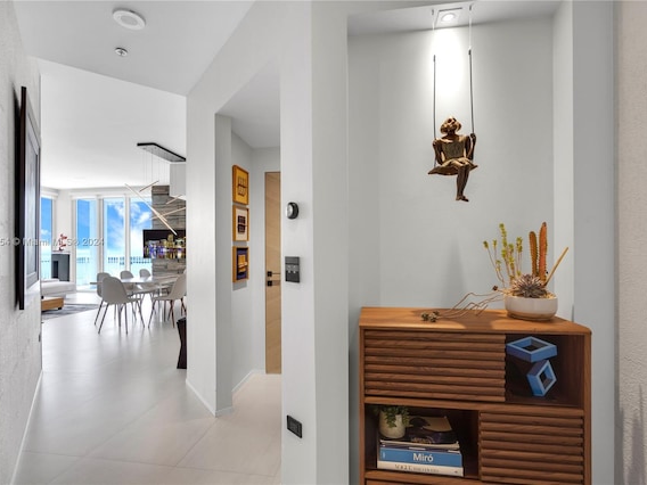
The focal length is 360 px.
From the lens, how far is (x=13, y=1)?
2.13m

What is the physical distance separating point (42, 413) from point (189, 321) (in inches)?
50.0

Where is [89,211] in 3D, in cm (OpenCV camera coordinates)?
(-686, -92, 1060)

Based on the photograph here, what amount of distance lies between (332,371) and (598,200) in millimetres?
1442

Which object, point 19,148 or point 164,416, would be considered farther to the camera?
point 164,416

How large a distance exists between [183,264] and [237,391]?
6.42 metres

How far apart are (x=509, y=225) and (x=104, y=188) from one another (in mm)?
11285

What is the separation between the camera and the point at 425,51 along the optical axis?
191 centimetres

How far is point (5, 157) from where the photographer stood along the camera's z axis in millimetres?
1880

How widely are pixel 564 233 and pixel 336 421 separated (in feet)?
4.62

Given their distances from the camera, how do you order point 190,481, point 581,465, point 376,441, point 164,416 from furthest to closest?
point 164,416 → point 190,481 → point 376,441 → point 581,465

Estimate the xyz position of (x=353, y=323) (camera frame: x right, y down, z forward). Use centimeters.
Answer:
(16, 43, 189)

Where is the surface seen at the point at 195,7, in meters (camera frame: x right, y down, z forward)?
(-0.79, -1.44, 2.22)

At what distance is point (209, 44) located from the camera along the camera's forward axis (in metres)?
2.65

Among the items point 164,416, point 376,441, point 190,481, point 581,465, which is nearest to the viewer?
point 581,465

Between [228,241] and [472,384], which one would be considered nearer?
[472,384]

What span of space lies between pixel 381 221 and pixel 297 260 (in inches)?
19.3

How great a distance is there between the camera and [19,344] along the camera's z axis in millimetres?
2377

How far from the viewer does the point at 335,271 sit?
1.79 m

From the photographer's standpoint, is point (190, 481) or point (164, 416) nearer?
point (190, 481)

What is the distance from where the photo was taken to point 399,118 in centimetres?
193

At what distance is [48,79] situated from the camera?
137 inches

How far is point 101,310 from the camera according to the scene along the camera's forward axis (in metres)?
7.49
